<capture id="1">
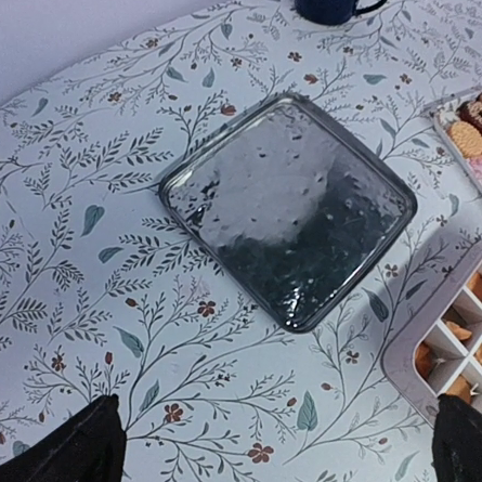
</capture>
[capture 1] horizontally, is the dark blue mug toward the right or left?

right

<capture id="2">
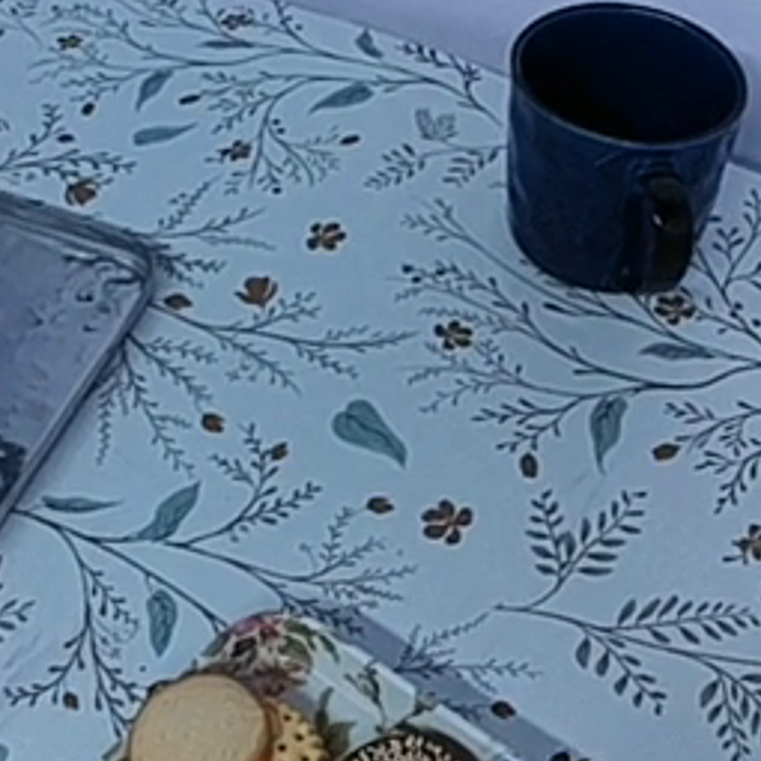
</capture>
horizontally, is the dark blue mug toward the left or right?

right

